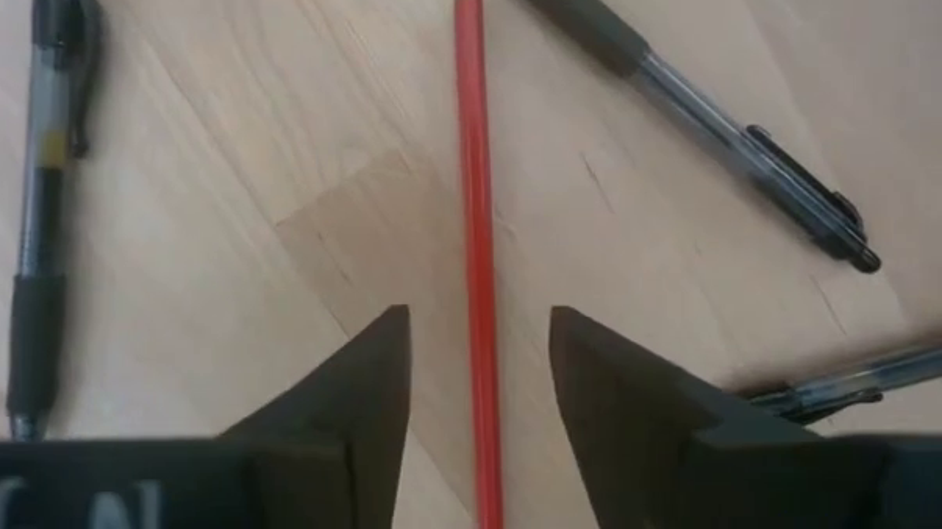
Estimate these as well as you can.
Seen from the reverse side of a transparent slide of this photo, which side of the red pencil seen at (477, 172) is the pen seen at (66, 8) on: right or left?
Right
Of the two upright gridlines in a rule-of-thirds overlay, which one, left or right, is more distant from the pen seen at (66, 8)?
Right
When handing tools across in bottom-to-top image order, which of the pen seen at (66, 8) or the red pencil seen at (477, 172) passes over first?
The red pencil
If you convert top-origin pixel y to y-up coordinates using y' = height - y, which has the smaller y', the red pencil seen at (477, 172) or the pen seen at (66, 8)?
The red pencil
